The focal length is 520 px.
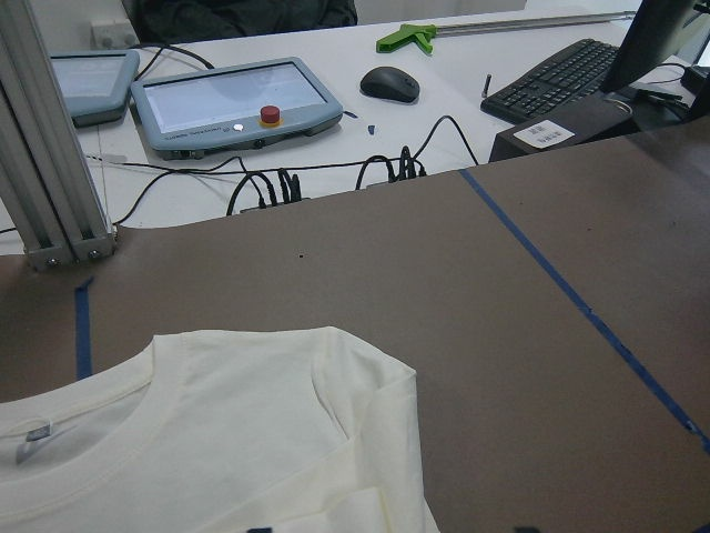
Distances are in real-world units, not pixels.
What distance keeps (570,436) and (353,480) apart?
0.515 ft

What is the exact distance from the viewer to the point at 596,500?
1.085 feet

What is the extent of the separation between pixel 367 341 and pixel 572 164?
0.35 m

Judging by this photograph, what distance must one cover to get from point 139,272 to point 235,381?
130 millimetres

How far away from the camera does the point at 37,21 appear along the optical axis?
33.4 centimetres

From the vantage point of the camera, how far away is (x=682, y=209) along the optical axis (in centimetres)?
54.6

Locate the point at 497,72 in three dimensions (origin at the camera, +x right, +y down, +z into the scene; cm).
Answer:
(24.5, -33.9, 89.0)

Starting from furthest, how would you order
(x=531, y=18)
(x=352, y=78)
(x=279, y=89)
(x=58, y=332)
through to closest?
(x=531, y=18) → (x=352, y=78) → (x=279, y=89) → (x=58, y=332)

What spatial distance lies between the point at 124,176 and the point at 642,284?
592mm

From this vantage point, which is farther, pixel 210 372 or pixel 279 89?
pixel 279 89

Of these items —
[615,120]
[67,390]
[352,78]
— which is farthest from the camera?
[352,78]

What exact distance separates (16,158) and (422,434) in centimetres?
35.5

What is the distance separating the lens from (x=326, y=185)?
608 millimetres

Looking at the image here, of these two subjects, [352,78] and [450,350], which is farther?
[352,78]

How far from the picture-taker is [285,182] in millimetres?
536

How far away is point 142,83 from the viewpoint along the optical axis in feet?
2.52

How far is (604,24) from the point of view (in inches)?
40.97

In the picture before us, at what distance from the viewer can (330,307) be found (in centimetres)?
41.1

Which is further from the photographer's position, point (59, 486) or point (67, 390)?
point (67, 390)

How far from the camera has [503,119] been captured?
753mm

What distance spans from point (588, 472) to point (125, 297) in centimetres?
35.5

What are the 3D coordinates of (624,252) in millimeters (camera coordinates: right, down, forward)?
(256, -16, 491)

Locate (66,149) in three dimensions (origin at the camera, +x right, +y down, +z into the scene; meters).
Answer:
(-0.220, -0.091, 0.392)
